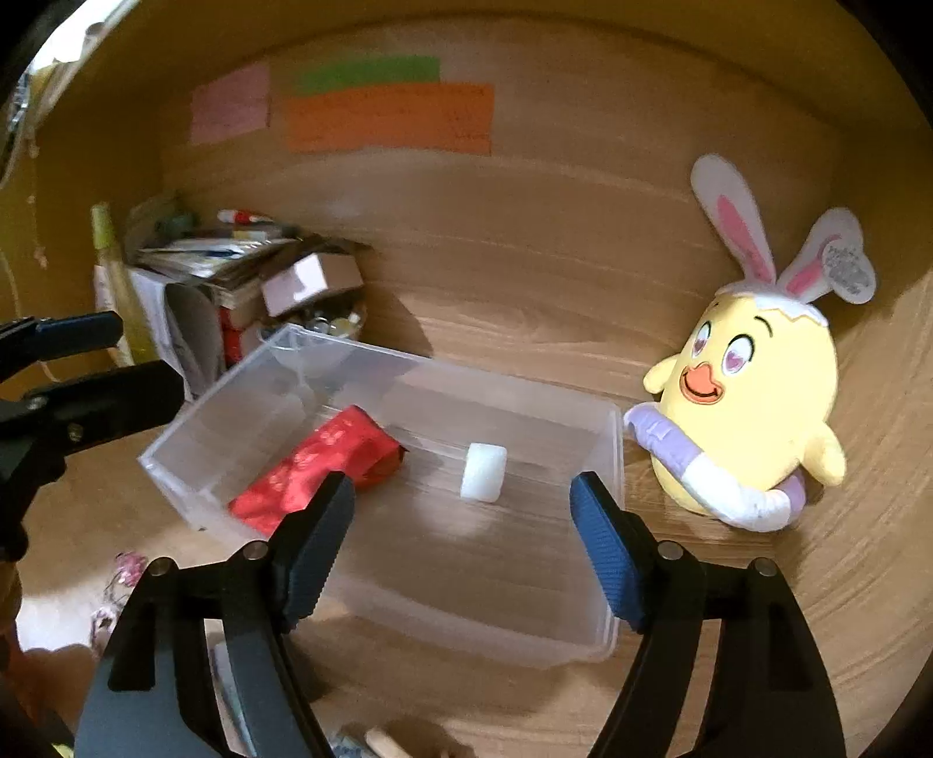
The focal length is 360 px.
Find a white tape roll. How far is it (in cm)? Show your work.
Position in the image: (482, 471)
Edge pixels: (464, 469), (504, 476)
Size in the image = √((504 − 464)² + (476 − 469)²) = 41 px
Physical size ≈ 2.7 cm
Distance = focal length × physical size / size in the image = 360 × 2.7 / 41 = 23.7 cm
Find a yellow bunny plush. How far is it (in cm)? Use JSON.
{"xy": [753, 397], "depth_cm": 16.7}
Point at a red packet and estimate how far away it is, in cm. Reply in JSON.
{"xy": [309, 466], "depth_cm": 23.2}
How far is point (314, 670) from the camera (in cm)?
14.2
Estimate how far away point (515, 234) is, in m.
0.29
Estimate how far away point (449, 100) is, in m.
0.23
